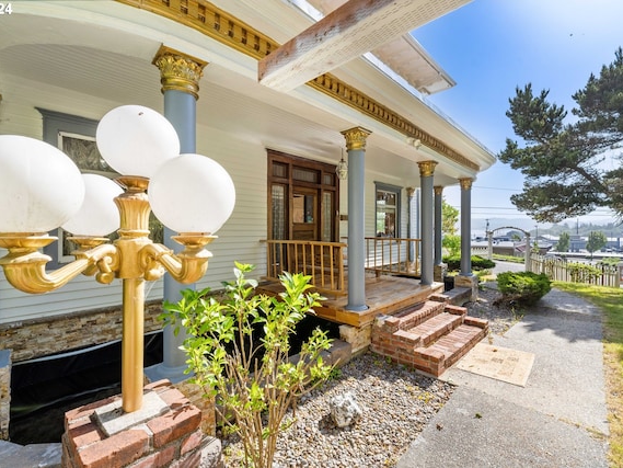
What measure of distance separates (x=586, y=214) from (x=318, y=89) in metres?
11.3

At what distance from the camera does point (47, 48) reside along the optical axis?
2.66 m

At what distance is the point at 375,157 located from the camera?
21.7 feet

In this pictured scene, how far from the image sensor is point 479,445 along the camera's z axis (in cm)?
234

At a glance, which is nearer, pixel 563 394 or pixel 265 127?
pixel 563 394

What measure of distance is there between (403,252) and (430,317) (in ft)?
17.6

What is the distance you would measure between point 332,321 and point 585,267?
36.7ft

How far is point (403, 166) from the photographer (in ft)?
24.4

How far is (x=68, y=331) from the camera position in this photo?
3.69m

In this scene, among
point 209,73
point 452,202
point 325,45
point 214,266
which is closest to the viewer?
point 325,45

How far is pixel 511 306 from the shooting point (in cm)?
662

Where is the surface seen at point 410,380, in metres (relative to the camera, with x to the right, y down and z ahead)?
(1.17, 1.74, 3.35)

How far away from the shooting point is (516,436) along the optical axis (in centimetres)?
244

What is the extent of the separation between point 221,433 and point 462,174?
7.25 m

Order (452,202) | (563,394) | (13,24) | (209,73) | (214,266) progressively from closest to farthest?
1. (13,24)
2. (209,73)
3. (563,394)
4. (214,266)
5. (452,202)

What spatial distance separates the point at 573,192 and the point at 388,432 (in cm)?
1053

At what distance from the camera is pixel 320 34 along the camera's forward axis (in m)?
1.39

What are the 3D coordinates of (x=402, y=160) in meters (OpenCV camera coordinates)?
(2.18, -1.76, 6.76)

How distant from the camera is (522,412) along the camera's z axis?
2.76 meters

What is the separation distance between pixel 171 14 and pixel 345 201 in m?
5.65

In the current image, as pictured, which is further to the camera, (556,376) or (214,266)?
(214,266)

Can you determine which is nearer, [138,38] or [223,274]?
[138,38]

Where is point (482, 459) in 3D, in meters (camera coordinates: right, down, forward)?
(1.33, 1.76, 2.20)
